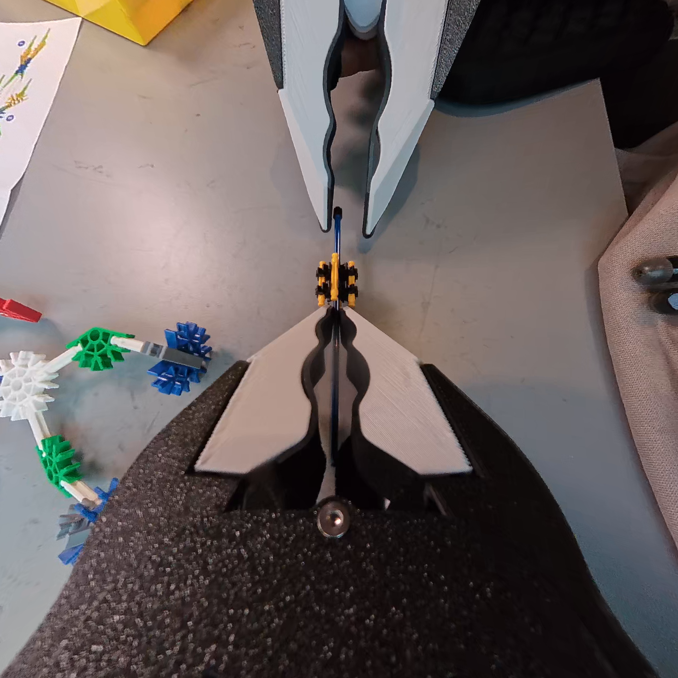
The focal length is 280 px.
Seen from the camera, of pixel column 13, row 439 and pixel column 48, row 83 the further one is pixel column 48, row 83.
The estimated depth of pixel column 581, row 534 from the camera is thirteen centimetres.
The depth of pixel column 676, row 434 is twelve centimetres.
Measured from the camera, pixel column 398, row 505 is six centimetres away.
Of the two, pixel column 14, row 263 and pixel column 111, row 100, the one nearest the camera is pixel column 14, row 263.
